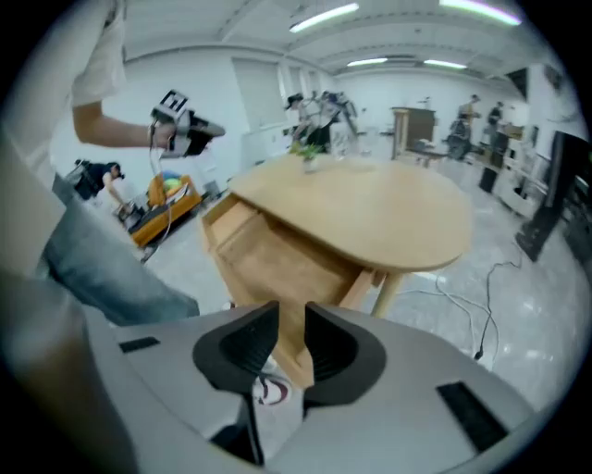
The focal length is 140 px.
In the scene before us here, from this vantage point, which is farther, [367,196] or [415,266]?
[367,196]

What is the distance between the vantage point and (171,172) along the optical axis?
154.2 cm

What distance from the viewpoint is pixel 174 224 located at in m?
1.672

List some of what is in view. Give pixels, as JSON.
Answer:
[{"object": "drawer", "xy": [269, 249]}]

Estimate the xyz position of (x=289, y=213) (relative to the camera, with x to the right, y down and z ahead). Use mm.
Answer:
(-11, -43, 301)

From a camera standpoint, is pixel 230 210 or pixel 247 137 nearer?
pixel 230 210

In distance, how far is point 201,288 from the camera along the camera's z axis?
2.474 feet

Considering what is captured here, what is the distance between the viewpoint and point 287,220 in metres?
0.286

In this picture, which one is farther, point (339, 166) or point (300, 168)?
point (300, 168)

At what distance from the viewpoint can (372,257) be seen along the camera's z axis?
17.5 centimetres

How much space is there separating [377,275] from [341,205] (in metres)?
0.155

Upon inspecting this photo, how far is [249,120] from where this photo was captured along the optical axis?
2321 mm

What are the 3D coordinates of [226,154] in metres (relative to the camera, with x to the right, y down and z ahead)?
(-1.246, -1.446, 2.210)

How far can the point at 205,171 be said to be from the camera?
1895 millimetres

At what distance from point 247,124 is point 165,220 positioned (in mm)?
2355

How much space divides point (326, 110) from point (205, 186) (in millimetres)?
2086

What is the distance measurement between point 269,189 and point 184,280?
95.2cm

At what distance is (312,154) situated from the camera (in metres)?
0.449
